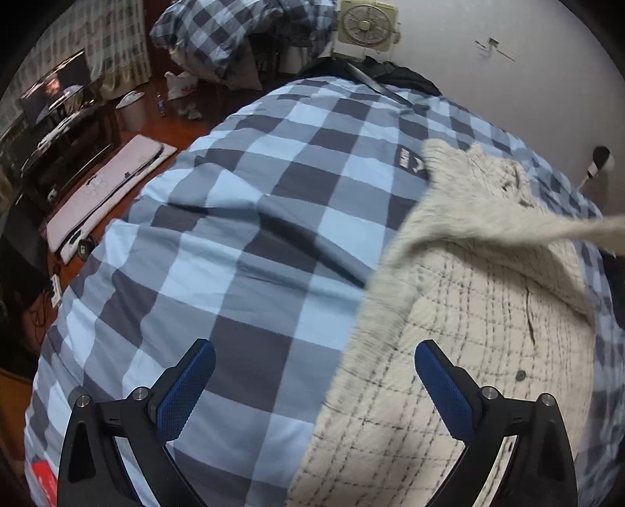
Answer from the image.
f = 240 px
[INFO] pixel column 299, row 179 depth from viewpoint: 320 mm
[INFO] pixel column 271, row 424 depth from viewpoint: 181 mm
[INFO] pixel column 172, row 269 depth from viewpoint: 233 mm
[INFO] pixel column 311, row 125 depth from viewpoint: 406 mm
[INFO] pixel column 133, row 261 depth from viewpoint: 231 mm
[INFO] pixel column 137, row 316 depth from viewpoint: 203 mm
